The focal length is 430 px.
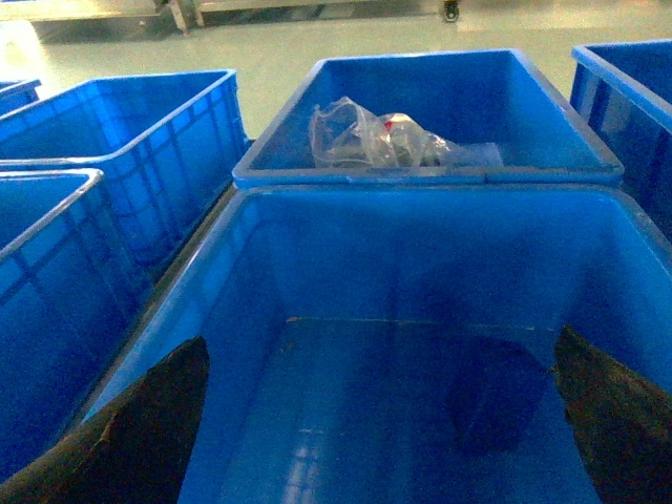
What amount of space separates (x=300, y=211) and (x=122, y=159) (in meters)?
0.256

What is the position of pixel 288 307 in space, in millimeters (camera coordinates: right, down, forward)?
(-62, 49, 465)

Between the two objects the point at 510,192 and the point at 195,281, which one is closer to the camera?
the point at 195,281

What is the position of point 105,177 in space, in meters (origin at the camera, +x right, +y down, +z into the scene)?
(-0.257, -0.091, 0.454)

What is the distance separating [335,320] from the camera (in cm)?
46.3

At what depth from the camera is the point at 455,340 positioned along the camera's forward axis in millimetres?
424

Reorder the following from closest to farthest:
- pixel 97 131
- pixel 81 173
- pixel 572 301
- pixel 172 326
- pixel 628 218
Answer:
1. pixel 172 326
2. pixel 628 218
3. pixel 572 301
4. pixel 81 173
5. pixel 97 131

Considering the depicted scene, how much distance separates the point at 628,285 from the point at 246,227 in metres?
0.302

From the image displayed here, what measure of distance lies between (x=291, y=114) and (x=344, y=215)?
250 millimetres

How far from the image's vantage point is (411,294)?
43.2 cm

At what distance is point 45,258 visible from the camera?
0.381 m

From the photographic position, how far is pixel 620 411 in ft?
0.254

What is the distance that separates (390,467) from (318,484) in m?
0.059

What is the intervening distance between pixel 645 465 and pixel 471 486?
289 millimetres

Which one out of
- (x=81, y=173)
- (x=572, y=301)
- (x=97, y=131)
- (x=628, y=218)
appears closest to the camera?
(x=628, y=218)

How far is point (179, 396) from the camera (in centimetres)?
8.7

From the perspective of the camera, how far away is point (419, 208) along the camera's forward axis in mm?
378

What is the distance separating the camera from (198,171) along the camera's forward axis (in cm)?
68.5

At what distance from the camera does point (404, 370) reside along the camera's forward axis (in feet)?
1.333

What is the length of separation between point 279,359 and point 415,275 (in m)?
0.161

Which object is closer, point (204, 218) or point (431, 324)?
point (431, 324)

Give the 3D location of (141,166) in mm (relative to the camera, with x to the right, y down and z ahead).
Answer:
(-258, -122, 535)
